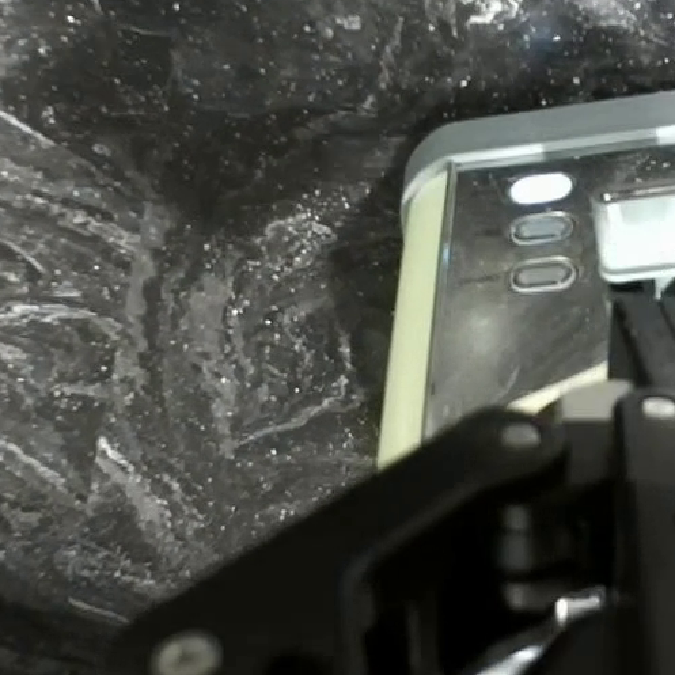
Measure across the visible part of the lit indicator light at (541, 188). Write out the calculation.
True size ≈ 1.7 cm
Opposite edges: (508, 193), (572, 185)
Size in the image = √((572 - 508)² + (193 - 185)²) = 64 px
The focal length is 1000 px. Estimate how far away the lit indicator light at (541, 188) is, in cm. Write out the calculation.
Depth = focal length × true size / size in the image = 1000 × 1.7 / 64 = 26.6 cm
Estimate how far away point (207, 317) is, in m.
0.37
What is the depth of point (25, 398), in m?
0.41
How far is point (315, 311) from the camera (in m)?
0.37
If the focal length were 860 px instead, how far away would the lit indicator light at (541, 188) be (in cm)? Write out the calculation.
Depth = focal length × true size / size in the image = 860 × 1.7 / 64 = 22.8 cm
